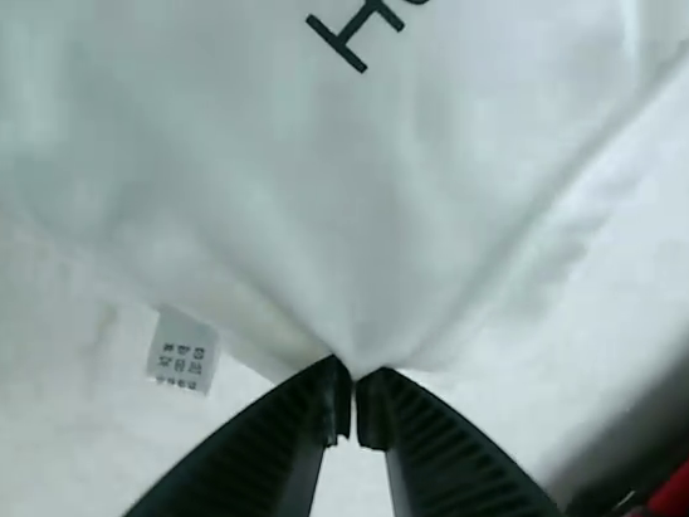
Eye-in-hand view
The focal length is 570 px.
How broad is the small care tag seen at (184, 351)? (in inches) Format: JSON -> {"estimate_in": 0.8}
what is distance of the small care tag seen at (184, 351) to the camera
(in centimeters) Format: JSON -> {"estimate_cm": 17.7}
